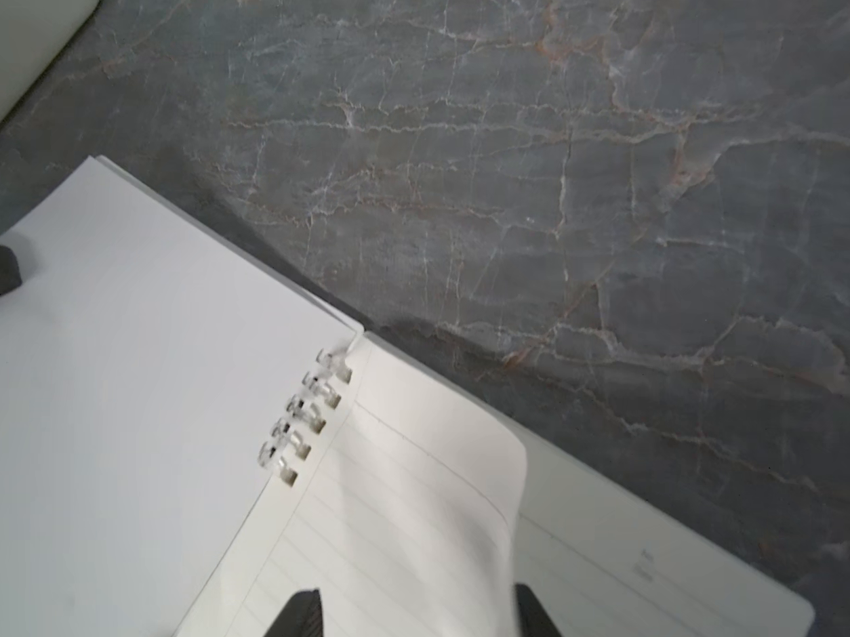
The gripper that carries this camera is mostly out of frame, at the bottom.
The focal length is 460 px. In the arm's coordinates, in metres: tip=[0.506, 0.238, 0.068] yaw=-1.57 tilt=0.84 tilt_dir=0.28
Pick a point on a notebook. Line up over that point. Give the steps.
Notebook: pixel (70, 486)
Going straight down, the gripper lands at: (460, 604)
Offset right in the picture ≈ -0.133 m
Offset up in the picture ≈ 0.032 m
Picture right, in the arm's axes = (cos(yaw), sin(yaw)) = (cos(-1.57), sin(-1.57)) = (0.001, -1.000)
Picture up, in the arm's axes = (-sin(yaw), cos(yaw)) = (1.000, 0.001)
Move = offset right · picture right + offset up · picture up = -0.133 · (0.001, -1.000) + 0.032 · (1.000, 0.001) = (0.032, 0.133) m
Target = tip + move = (0.506, 0.238) + (0.032, 0.133) = (0.538, 0.371) m
Distance to move = √(0.032² + 0.133²) = 0.137 m
Lined up to begin with (within 0.02 m)? 0.137 ≥ 0.02, so no
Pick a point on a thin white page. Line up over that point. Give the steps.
Thin white page: pixel (16, 477)
Going straight down, the gripper lands at: (460, 604)
Offset right in the picture ≈ -0.152 m
Offset up in the picture ≈ 0.034 m
Picture right, in the arm's axes = (cos(yaw), sin(yaw)) = (cos(-1.57), sin(-1.57)) = (0.001, -1.000)
Picture up, in the arm's axes = (-sin(yaw), cos(yaw)) = (1.000, 0.001)
Move = offset right · picture right + offset up · picture up = -0.152 · (0.001, -1.000) + 0.034 · (1.000, 0.001) = (0.034, 0.152) m
Target = tip + move = (0.506, 0.238) + (0.034, 0.152) = (0.540, 0.390) m
Distance to move = √(0.034² + 0.152²) = 0.156 m
Lined up to begin with (within 0.02 m)? 0.156 ≥ 0.02, so no
